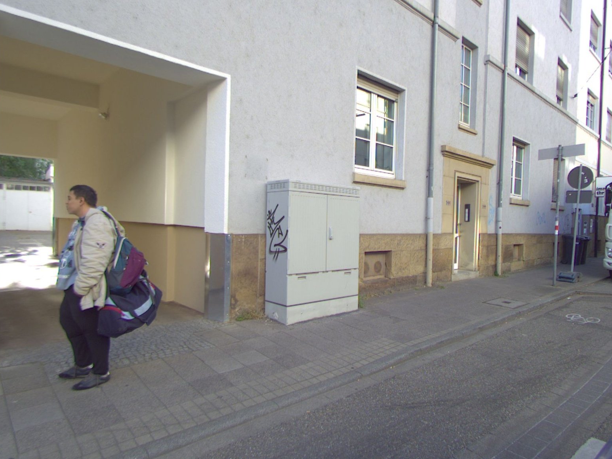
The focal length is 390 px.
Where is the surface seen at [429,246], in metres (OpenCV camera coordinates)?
(2.61, 0.36, 8.18)

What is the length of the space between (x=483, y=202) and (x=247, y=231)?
713cm

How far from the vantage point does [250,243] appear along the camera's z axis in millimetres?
5355

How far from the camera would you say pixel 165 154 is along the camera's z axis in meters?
6.26

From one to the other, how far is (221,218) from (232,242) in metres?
0.35

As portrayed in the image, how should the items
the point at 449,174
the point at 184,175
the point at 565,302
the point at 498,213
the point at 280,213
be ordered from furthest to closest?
the point at 498,213
the point at 449,174
the point at 565,302
the point at 184,175
the point at 280,213

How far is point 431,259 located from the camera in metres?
8.18

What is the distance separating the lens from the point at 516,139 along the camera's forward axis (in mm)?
11604

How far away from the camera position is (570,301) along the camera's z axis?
24.8ft

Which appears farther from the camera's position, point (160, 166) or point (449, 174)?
point (449, 174)

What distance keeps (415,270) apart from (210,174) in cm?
469

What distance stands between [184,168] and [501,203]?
8.45m

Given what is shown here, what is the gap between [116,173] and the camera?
26.9 feet

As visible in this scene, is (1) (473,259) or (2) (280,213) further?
(1) (473,259)

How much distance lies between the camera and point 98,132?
30.0 feet

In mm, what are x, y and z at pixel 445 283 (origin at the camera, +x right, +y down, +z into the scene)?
(3017, 1127, 8403)

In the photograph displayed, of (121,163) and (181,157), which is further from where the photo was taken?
(121,163)

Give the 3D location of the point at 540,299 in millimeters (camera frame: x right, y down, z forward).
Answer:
(4425, 1270, 7257)

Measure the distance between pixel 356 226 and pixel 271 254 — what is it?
1.92 meters

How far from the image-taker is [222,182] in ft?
17.0

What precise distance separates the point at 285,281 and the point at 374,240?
2.48 metres

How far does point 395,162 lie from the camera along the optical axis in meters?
7.78

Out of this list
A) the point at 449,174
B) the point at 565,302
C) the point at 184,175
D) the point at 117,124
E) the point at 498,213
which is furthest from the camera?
the point at 498,213
